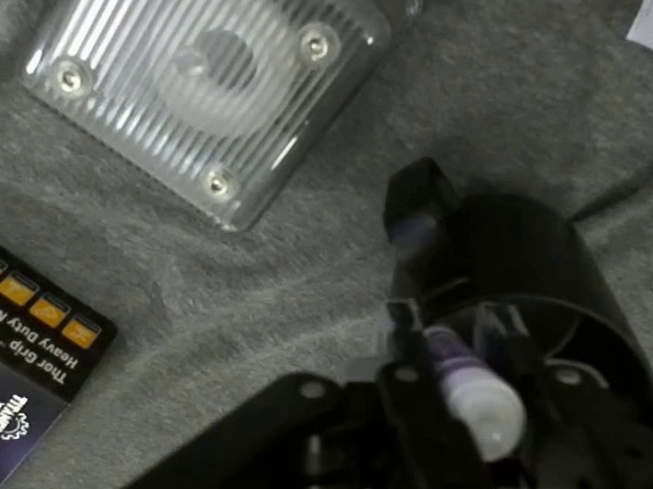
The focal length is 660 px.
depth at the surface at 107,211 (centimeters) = 30.0
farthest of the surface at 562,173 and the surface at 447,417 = surface at 562,173
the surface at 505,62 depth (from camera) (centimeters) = 25.7
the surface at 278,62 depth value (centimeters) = 18.8
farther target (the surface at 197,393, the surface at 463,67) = surface at 197,393
